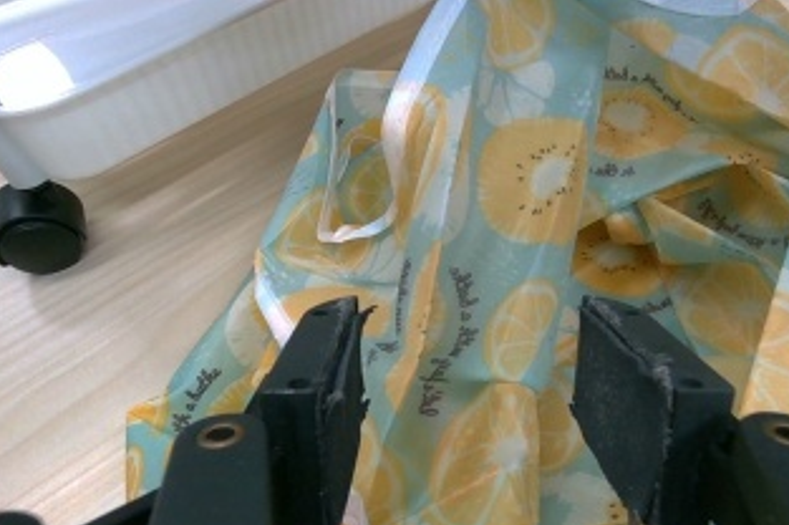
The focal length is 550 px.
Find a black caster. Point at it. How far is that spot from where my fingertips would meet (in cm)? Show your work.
Where the fingertips would meet: pixel (472, 337), depth: about 11.4 cm
Black caster: pixel (34, 215), depth: about 22.7 cm
Ahead = object depth - fingertip depth = 22.7 - 11.4 = 11.3 cm
Right of the fingertips: about -17.4 cm
Down from the fingertips: about -4.3 cm
Distance = sqrt(ahead^2 + right^2 + down^2) = sqrt(11.3^2 + (-17.4)^2 + (-4.3)^2) = 21.2 cm
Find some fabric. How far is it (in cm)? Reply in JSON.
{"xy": [623, 150], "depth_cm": 20.3}
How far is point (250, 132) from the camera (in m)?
0.31
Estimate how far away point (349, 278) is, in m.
0.18
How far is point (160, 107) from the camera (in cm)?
22.9
